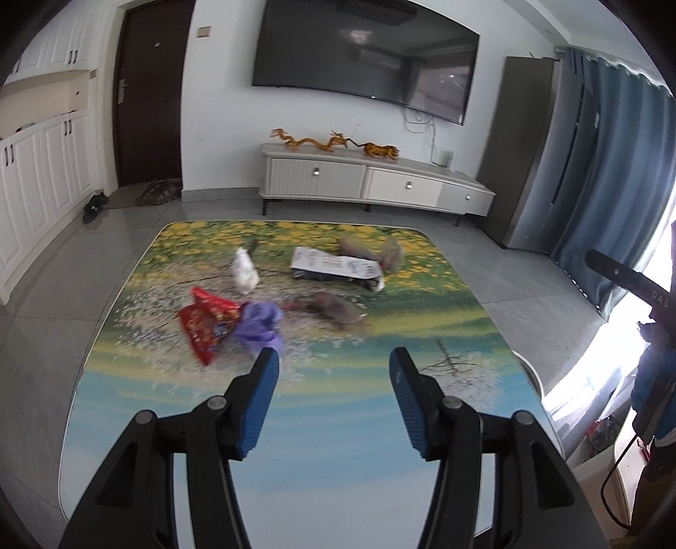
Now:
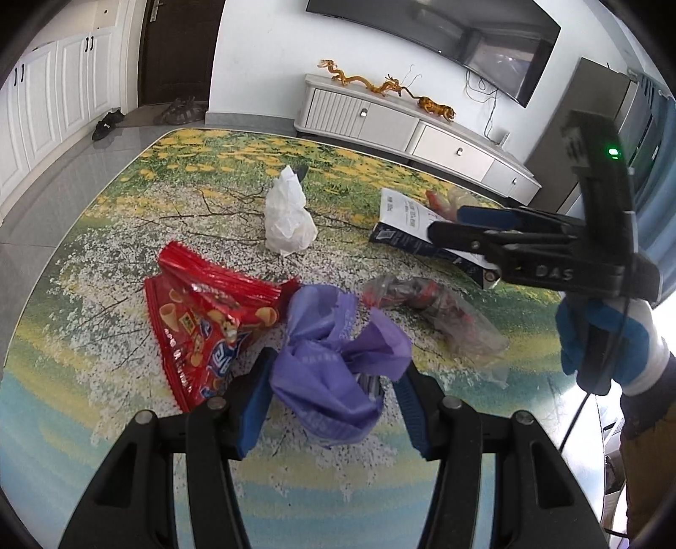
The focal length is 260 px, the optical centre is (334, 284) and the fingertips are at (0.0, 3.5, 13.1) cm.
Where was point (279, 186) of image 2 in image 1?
[236, 260]
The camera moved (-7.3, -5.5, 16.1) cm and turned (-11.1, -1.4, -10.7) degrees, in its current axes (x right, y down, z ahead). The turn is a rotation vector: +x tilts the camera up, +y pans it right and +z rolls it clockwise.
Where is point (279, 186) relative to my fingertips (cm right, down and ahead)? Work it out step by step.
In image 1: (236, 260)
Lens distortion: too large to triangulate
Estimated depth ≈ 15.8 cm
Right of the camera ≈ -3.6 cm
Down from the camera ≈ -6.4 cm
Offset = (right, down, depth) - fingertips = (-3.6, -6.4, 15.8) - (0.0, 3.5, 13.1) = (-3.6, -9.9, 2.7) cm
If I closed now, would that point be between the fingertips? no
